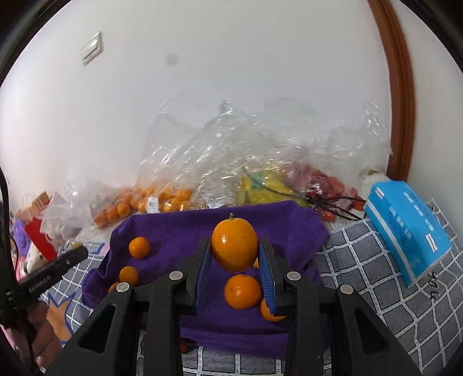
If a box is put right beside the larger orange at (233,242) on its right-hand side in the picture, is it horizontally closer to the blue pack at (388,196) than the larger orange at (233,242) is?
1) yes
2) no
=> 1)
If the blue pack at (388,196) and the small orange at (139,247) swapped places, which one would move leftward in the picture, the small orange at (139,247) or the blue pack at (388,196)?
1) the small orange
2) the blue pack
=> 2)
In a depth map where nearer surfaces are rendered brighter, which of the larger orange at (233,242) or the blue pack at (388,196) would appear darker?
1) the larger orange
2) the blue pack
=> 2)
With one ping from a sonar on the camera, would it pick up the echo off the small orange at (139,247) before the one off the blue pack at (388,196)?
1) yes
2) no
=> 2)
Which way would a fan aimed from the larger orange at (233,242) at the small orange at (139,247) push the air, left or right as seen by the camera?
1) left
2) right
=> 1)
